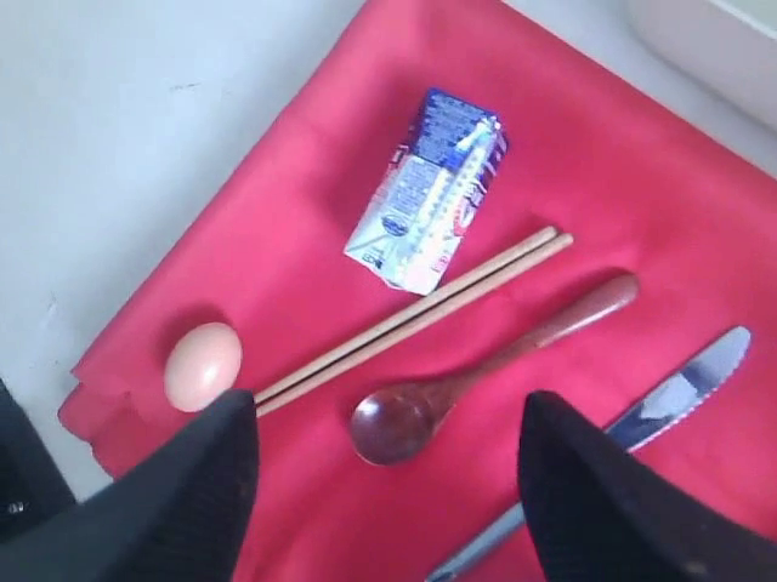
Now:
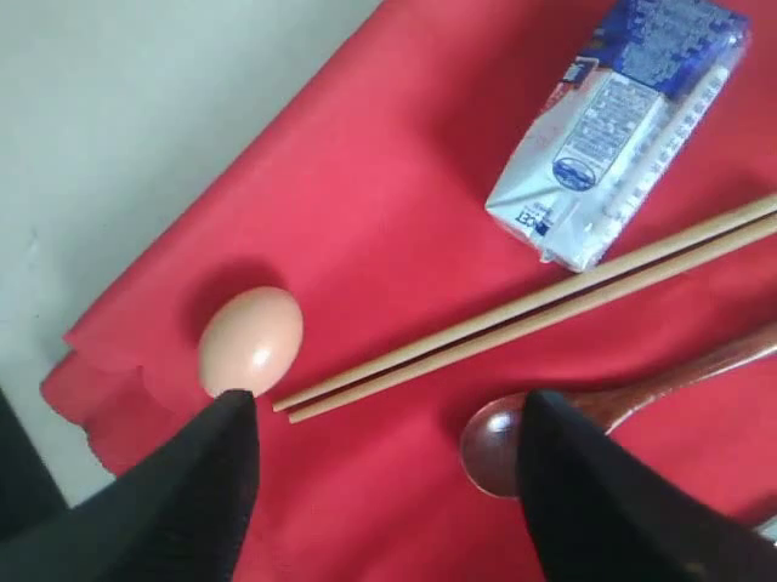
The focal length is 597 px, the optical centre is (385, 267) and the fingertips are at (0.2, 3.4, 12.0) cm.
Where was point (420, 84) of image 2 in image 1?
[310, 167]
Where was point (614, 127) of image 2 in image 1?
[416, 192]
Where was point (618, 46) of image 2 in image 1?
[416, 138]
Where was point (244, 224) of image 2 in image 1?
[197, 276]
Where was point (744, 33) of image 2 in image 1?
[494, 124]
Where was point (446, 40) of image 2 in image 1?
[325, 136]
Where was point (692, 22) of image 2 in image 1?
[459, 119]
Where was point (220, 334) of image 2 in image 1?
[178, 360]
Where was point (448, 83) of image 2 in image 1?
[330, 165]
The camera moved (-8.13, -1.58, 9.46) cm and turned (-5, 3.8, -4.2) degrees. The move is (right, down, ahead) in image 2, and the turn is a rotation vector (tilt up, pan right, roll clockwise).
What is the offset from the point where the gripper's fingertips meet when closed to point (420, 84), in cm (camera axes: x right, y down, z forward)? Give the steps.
Match in image 1: (310, 167)
Lens distortion: small
Corrected for the turn = (310, 167) rotated by (5, -3.8, 4.2) degrees = (277, 104)
Parallax in x = 277 − 420 = -143 px
Pixels from centre = 277 − 385 = -108 px
Depth = (focal length × move right − pixels from centre × move ahead) ÷ parallax = (597 × (-8.13) − (-108) × 9.46) ÷ (-143) = (-4853.61 − (-1021.68)) ÷ (-143) = -3831.93 ÷ (-143) = 26.8 cm
Right of the camera = (x − centre x) × depth ÷ focal length = (420 − 385) × 26.8 ÷ 597 = 1.6 cm
Down from the camera = (y − centre y) × depth ÷ focal length = (84 − 267) × 26.8 ÷ 597 = -8.2 cm
Offset = (right, down, depth) − fingertips = (1.6, -8.2, 26.8) − (0.2, 3.4, 12.0) = (1.4, -11.6, 14.8) cm
Between the fingers? no
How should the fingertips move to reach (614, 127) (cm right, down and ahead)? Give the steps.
Match in image 1: (416, 192)
Lens distortion: small
Corrected for the turn = (416, 192) rotated by (5, -3.8, 4.2) degrees = (384, 140)
Parallax in x = 384 − 614 = -230 px
Pixels from centre = 384 − 385 = -1 px
Depth = (focal length × move right − pixels from centre × move ahead) ÷ parallax = (597 × (-8.13) − (-1) × 9.46) ÷ (-230) = (-4853.61 − (-9.46)) ÷ (-230) = -4844.15 ÷ (-230) = 21.1 cm
Right of the camera = (x − centre x) × depth ÷ focal length = (614 − 385) × 21.1 ÷ 597 = 8.1 cm
Down from the camera = (y − centre y) × depth ÷ focal length = (127 − 267) × 21.1 ÷ 597 = -4.9 cm
Offset = (right, down, depth) − fingertips = (8.1, -4.9, 21.1) − (0.2, 3.4, 12.0) = (7.9, -8.3, 9.1) cm
Between the fingers? no
